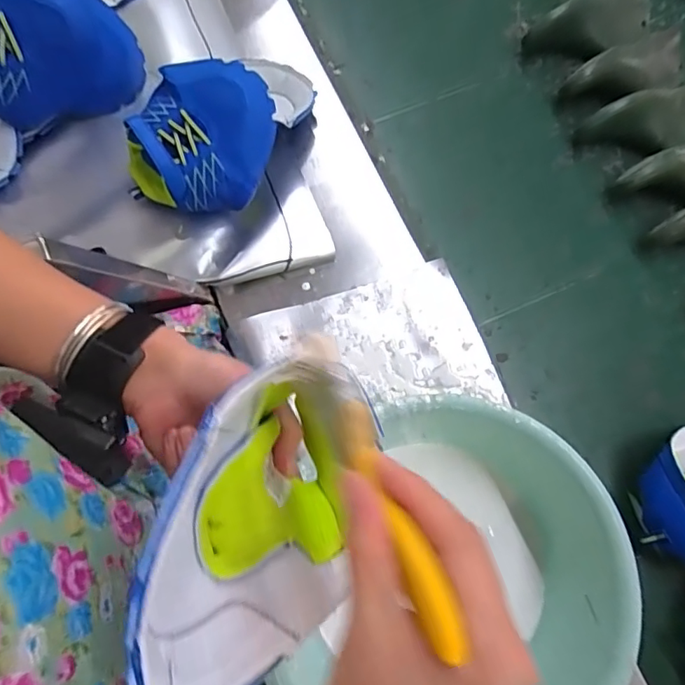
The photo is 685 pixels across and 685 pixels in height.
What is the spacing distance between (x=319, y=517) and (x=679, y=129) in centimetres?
65.5

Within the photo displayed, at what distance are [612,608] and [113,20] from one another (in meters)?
0.797

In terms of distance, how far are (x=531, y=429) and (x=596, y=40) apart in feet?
1.870

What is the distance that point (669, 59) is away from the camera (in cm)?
67.9

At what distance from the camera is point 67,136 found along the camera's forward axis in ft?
2.023

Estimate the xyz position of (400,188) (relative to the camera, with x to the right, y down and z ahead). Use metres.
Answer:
(0.074, -0.196, 0.650)

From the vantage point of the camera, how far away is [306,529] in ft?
1.022

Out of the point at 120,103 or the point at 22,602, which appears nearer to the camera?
the point at 22,602

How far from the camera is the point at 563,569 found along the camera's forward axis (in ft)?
1.610

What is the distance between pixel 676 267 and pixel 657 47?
1.006ft

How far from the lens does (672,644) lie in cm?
52.0

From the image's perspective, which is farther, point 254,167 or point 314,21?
point 314,21

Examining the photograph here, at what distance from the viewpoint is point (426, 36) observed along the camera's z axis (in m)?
0.719

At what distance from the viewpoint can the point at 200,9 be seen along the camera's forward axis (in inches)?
29.18

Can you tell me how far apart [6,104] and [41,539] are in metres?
0.540

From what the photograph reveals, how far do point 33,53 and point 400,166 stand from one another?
41.7 centimetres

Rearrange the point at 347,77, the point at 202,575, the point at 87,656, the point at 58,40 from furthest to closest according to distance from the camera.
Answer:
the point at 347,77 > the point at 58,40 > the point at 202,575 > the point at 87,656

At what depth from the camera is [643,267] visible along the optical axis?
0.636 metres

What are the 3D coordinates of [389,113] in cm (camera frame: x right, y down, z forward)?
(6.3, -30.4, 68.1)

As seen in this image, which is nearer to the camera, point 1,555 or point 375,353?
point 1,555

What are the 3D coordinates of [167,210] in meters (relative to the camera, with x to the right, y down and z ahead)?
(-0.200, -0.151, 0.595)

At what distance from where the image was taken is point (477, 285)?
2.032ft

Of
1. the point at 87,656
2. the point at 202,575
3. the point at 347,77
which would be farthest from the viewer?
the point at 347,77
